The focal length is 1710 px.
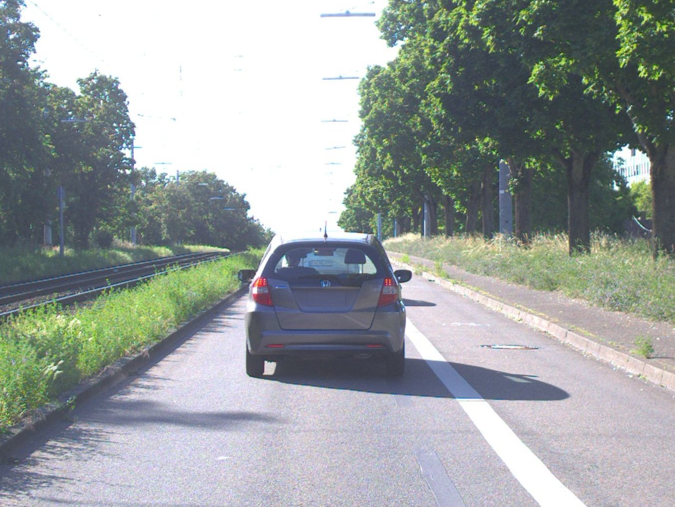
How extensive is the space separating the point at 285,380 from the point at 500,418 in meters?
3.91

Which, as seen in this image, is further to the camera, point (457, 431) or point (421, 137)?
point (421, 137)

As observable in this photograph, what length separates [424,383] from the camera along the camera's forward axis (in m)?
16.9

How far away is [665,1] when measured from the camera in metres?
21.4

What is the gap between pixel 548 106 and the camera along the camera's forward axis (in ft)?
139

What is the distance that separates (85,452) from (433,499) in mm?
2948

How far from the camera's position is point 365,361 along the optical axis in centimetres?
1743

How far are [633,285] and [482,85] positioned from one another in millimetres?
14680

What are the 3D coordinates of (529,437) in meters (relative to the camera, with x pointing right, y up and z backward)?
(1.42, -1.34, -12.60)

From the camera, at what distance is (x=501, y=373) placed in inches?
721

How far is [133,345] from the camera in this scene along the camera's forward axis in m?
18.4

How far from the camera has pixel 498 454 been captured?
454 inches

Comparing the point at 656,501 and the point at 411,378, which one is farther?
the point at 411,378

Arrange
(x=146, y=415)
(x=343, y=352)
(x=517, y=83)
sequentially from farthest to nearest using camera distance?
(x=517, y=83) > (x=343, y=352) > (x=146, y=415)

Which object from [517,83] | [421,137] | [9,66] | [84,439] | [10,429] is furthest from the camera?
[9,66]

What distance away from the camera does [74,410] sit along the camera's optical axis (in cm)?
1334

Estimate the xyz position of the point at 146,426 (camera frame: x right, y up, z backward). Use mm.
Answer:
(-1456, -1313, -13057)

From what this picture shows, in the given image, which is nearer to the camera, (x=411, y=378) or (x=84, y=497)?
(x=84, y=497)

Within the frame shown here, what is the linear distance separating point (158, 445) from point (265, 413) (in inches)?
83.2

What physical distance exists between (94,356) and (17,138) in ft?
212

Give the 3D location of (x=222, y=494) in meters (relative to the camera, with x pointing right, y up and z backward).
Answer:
(-0.65, -1.35, -9.64)

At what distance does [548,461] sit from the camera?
1120cm

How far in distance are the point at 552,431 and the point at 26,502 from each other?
16.0 ft
